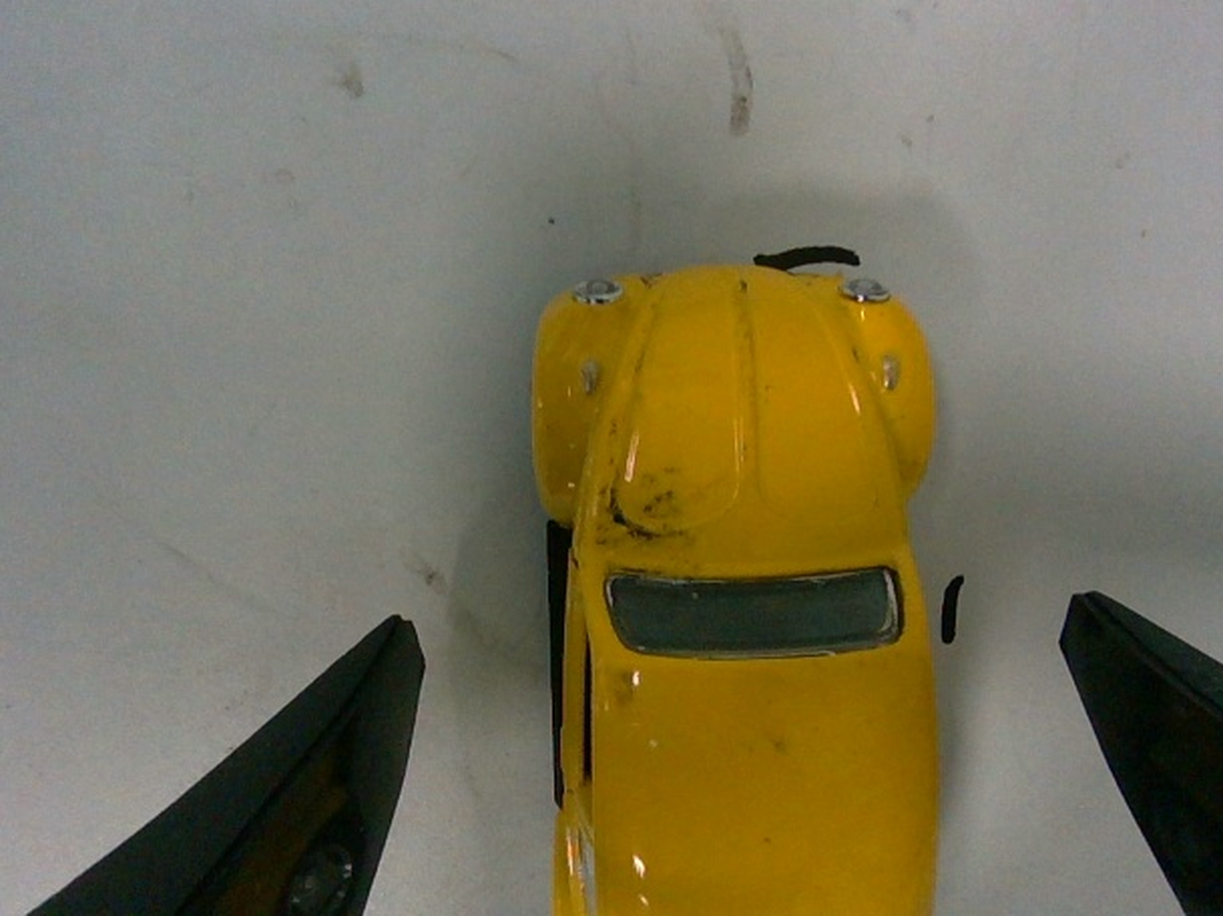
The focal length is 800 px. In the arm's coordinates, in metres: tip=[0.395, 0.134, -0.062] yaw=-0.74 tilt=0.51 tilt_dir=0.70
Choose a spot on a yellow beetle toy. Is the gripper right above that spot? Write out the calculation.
Yellow beetle toy: pixel (738, 557)
Spot straight below the gripper: (706, 622)
Offset right in the image ≈ 0.000 m
Offset up in the image ≈ 0.011 m
Image right, in the arm's axes = (cos(yaw), sin(yaw)) = (cos(-0.74), sin(-0.74)) = (0.738, -0.674)
Image up, in the arm's axes = (-sin(yaw), cos(yaw)) = (0.674, 0.738)
Move = offset right × image right + offset up × image up = 0.000 × (0.738, -0.674) + 0.011 × (0.674, 0.738) = (0.007, 0.008) m
Goal = tip + move = (0.395, 0.134) + (0.007, 0.008) = (0.402, 0.142) m
Distance to move = √(0.007² + 0.008²) = 0.011 m
Lined up (within 0.02 m)? 0.011 < 0.02, so yes
